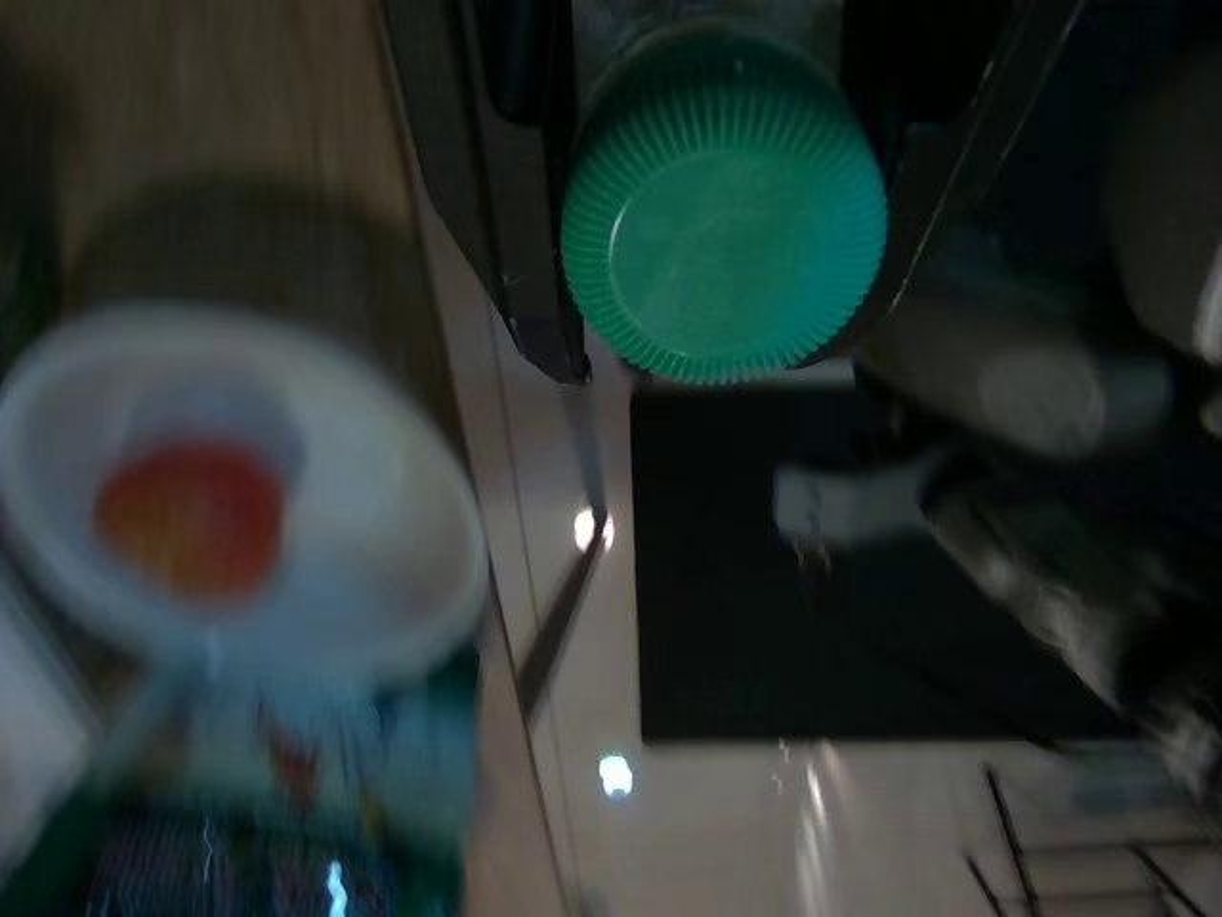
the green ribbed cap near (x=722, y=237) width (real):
2.8 cm
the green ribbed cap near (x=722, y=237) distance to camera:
6.6 cm
